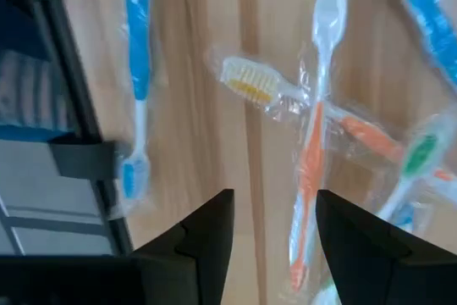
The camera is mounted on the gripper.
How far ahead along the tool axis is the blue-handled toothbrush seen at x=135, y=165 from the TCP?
5.8 cm

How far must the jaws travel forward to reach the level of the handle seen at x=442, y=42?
3.2 cm

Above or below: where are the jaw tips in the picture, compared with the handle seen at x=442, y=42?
below

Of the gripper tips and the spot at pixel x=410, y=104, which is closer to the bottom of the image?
the gripper tips

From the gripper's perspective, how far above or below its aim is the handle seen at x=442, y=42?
up: 5.9 cm

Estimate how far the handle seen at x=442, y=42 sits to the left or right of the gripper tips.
right: 7.3 cm

